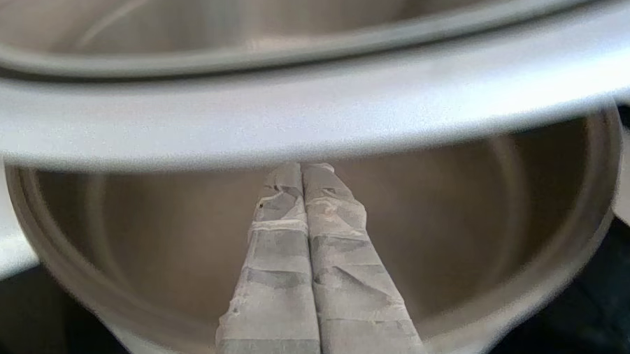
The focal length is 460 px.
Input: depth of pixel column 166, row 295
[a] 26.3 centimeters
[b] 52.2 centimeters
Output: [a]
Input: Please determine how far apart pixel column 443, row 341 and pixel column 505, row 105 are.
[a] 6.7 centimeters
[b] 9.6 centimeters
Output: [b]
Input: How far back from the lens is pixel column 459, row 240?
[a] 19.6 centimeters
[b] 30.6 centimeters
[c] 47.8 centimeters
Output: [b]
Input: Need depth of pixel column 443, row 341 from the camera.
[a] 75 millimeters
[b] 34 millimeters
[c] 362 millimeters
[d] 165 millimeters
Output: [d]
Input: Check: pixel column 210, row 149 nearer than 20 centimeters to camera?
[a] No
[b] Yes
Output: [b]
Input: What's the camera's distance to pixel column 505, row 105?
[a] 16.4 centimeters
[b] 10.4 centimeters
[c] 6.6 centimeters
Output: [b]
